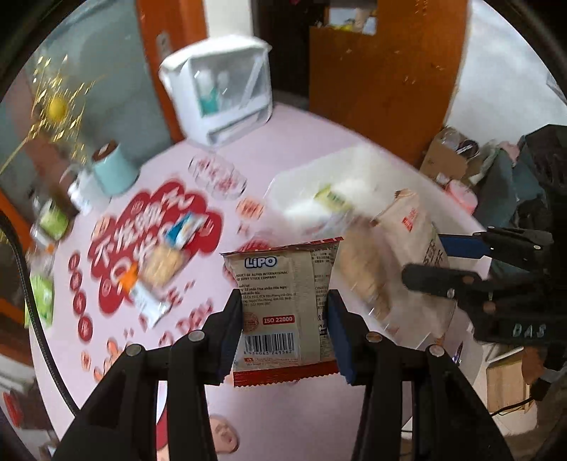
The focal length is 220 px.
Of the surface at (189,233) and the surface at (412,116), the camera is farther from the surface at (412,116).
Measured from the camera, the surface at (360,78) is 136.4 cm away.
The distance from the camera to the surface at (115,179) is 43.5 cm.
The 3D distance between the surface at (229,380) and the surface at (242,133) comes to 58.7 cm.
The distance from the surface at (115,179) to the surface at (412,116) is 185.6 cm.
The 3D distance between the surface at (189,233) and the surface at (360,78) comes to 185.8 cm.
